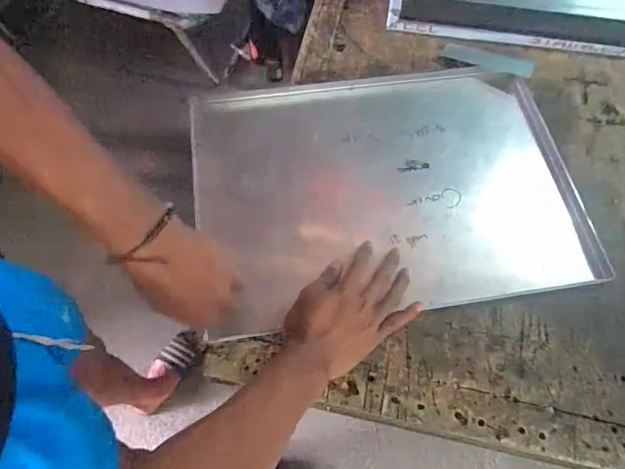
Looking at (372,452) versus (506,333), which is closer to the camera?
(506,333)

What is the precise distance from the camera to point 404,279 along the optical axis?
0.500m

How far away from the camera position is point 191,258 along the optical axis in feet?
1.283

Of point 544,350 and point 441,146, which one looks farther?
point 441,146

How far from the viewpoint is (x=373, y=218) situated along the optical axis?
0.543 metres

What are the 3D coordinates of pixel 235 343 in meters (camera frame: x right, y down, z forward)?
(-0.090, 0.127, 0.478)

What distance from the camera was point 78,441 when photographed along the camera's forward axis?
1.612 ft

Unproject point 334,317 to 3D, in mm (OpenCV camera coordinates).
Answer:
(24, 89, 440)

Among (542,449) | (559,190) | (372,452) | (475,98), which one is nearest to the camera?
(542,449)

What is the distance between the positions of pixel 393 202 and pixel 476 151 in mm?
150

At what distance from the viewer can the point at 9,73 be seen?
27.8cm

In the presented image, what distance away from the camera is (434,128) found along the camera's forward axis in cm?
60.1

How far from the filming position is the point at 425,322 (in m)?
0.486

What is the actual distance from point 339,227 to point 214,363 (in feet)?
0.744

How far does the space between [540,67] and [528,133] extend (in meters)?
0.136

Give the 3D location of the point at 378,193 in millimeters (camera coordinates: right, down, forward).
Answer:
(89, -55, 556)

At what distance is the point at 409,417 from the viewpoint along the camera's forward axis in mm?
447

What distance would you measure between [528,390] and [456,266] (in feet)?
0.522

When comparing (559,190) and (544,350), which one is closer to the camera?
(544,350)

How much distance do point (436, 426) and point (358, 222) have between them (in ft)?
0.838

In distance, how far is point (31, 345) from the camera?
0.490 m

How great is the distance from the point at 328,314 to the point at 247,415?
0.146m

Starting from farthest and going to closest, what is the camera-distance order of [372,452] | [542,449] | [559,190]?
[372,452] > [559,190] > [542,449]
